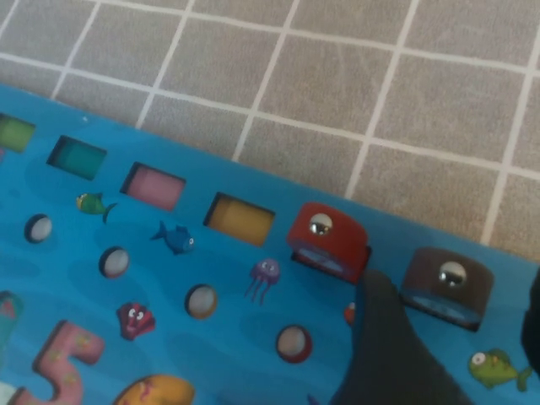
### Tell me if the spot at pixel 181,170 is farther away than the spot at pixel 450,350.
yes

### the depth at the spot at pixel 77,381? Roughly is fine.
about 182 millimetres

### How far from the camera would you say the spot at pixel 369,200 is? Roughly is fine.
about 187 millimetres

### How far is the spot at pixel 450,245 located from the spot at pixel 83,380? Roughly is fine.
about 135 millimetres

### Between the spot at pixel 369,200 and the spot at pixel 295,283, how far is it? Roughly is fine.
about 41 millimetres

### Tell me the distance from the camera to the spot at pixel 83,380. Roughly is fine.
about 181 millimetres

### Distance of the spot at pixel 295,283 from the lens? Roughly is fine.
about 175 millimetres

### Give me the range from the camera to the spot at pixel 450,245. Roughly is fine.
about 170 millimetres

